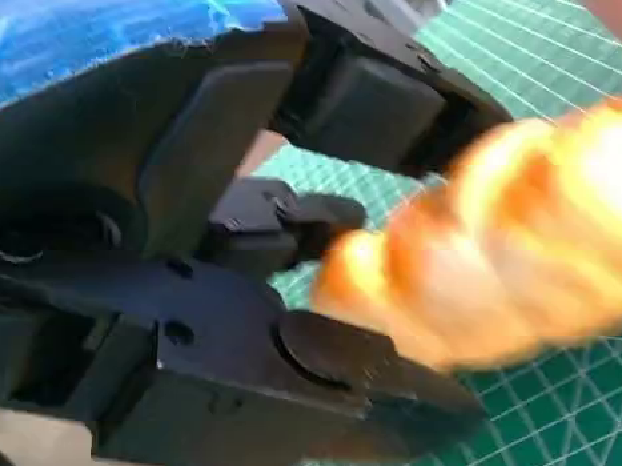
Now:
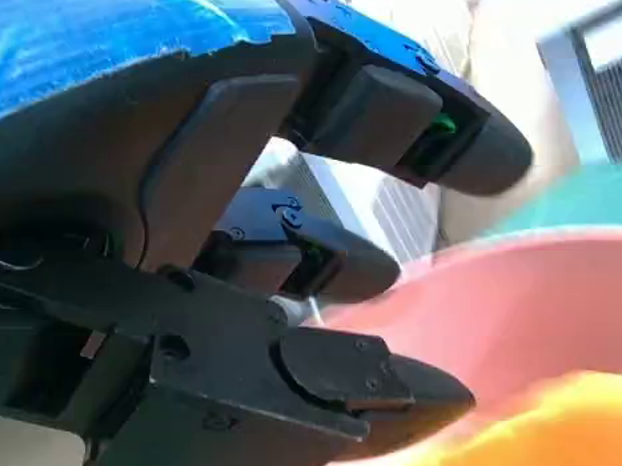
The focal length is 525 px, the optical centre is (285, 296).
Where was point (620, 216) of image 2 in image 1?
out of view
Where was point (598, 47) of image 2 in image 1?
out of view
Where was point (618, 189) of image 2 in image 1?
out of view
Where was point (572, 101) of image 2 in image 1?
out of view
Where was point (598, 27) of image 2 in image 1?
out of view
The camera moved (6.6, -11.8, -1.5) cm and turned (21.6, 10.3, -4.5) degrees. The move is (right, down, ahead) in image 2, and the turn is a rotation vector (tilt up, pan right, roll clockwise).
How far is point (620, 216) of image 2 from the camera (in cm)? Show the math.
Same point in image 1: out of view, so can't triangulate
Depth by eye ≈ 35.4 cm
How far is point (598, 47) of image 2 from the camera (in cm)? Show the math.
Same point in image 1: out of view, so can't triangulate
Depth by eye ≈ 80.3 cm
